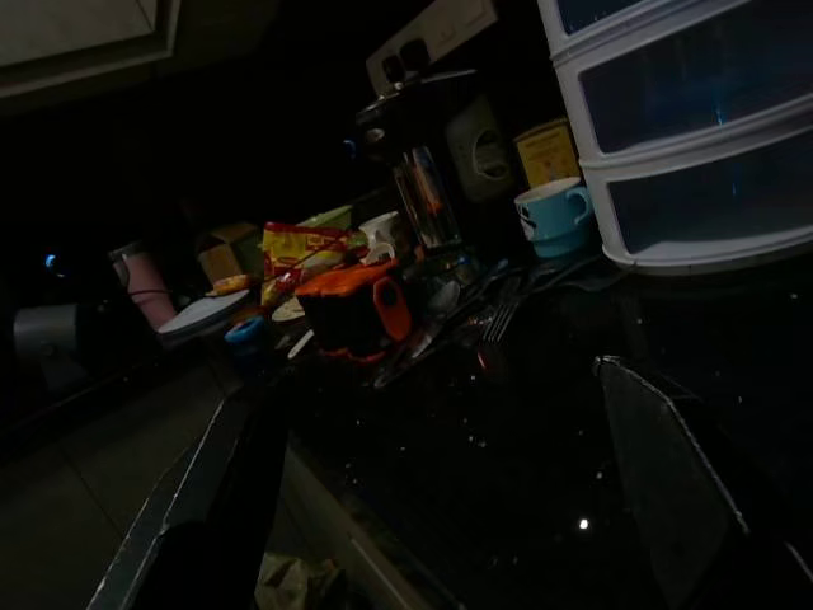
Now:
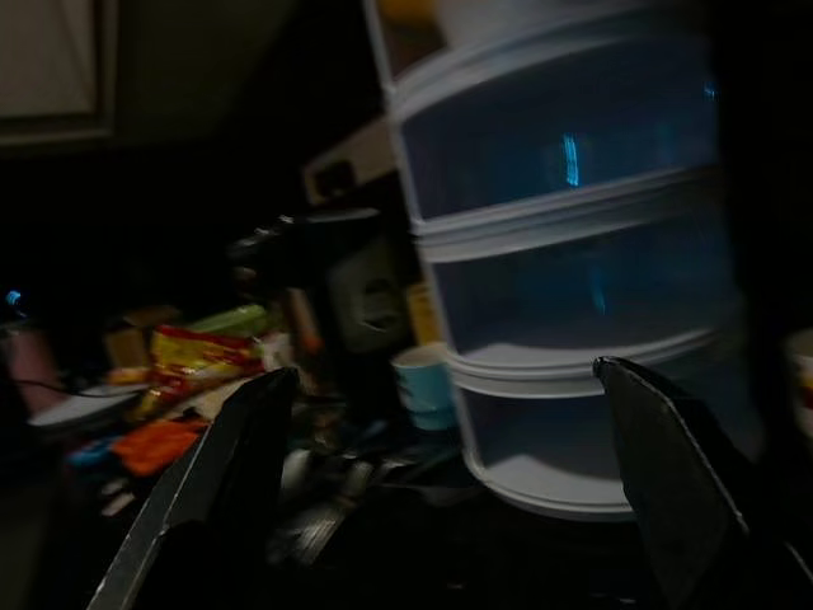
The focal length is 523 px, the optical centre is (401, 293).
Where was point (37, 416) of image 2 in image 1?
[160, 326]
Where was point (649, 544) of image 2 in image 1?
on the gripper
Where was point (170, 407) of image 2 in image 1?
[289, 293]
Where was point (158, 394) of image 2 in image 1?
[273, 285]
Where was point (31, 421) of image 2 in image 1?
[157, 329]
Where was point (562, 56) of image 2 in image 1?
out of view
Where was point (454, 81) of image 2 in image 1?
out of view
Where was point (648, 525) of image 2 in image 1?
on the gripper
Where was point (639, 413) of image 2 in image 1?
on the gripper
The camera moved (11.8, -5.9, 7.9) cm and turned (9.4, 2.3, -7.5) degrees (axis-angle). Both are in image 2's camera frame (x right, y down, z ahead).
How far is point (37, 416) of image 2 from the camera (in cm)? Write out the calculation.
Match in image 1: (160, 326)
Lens distortion: small
Without the rotation = (160, 326) rotated by (-9.4, -2.3, 7.5) degrees = (121, 380)
Disparity in x = 121 - 37 = 84 px
Pixels from centre = 121 - 401 = -280 px
Depth = (focal length · move right - pixels from centre · move ahead) / disparity = (523 · 11.8 - (-280) · 7.9) / 84 = (6171.4 - (-2212)) / 84 = 8383.4 / 84 = 99.8 cm
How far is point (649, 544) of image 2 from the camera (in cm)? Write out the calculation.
Match in image 1: it moves with the camera, so can't triangulate
Estimated depth ≈ 9.0 cm
